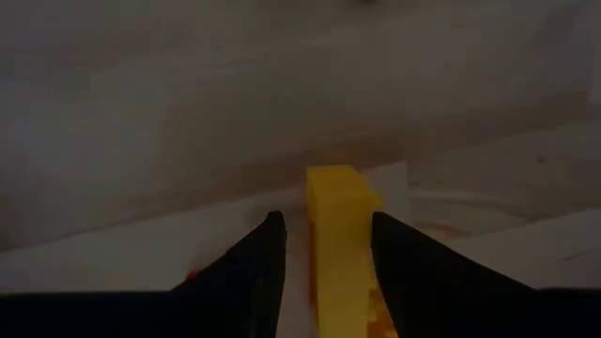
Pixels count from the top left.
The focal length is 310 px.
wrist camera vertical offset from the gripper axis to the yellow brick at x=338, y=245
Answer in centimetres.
It's 0.5 cm down.
